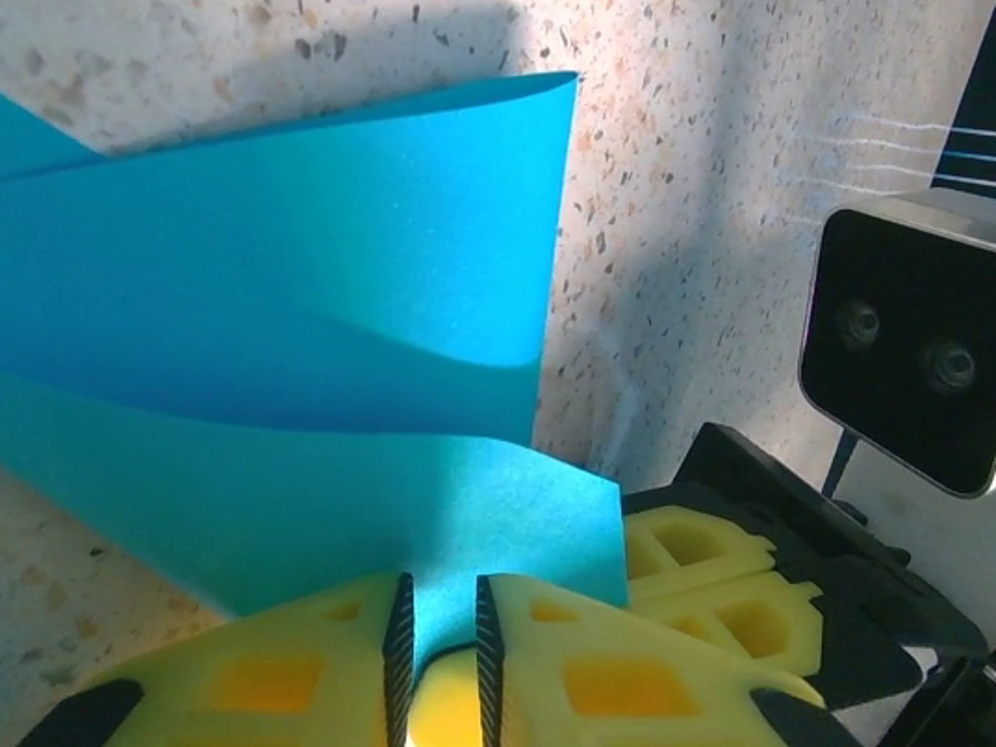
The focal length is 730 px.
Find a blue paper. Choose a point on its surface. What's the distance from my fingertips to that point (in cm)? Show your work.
Where the fingertips would meet: at (445, 607), depth ~ 9.3 cm
Blue paper: at (253, 347), depth ~ 7.4 cm
Ahead = object depth - fingertip depth = 7.4 - 9.3 = -1.9 cm
Right of the fingertips ~ -2.0 cm
Down from the fingertips ~ -3.4 cm
Distance = sqrt(ahead**2 + right**2 + down**2) = sqrt((-1.9)**2 + (-2.0)**2 + (-3.4)**2) = 4.4 cm
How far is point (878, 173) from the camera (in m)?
0.34
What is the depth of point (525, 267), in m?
0.10
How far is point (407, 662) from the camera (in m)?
0.09
